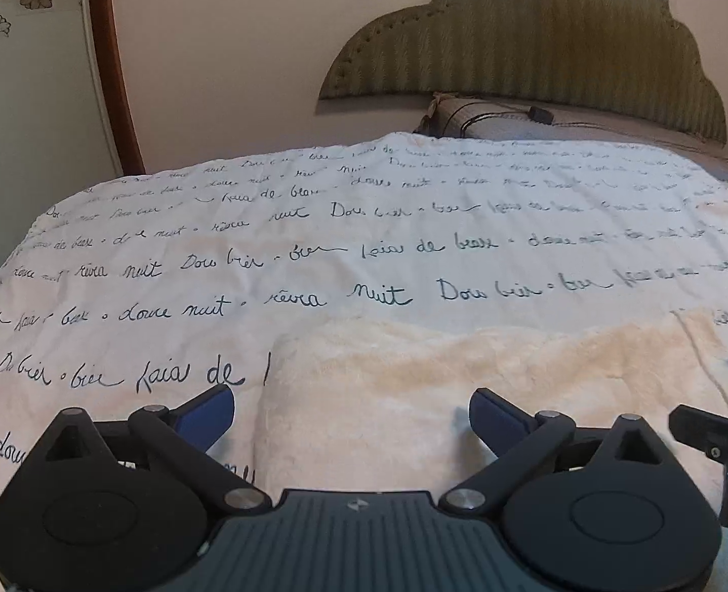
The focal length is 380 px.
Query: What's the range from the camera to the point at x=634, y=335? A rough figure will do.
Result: 17 centimeters
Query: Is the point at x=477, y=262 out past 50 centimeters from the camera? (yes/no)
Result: No
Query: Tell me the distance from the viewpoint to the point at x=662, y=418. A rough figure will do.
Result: 14 centimeters
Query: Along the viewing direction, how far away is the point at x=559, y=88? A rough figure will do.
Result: 113 centimeters
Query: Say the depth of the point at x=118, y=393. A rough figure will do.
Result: 19 centimeters
